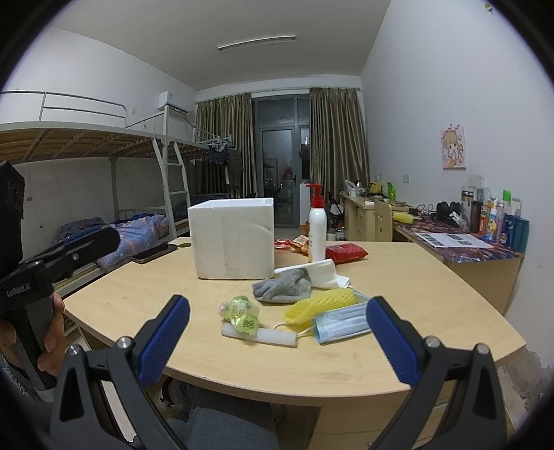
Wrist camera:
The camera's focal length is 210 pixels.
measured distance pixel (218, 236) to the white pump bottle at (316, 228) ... 21 cm
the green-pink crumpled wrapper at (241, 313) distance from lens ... 26 cm
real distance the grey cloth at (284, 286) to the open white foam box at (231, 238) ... 15 cm
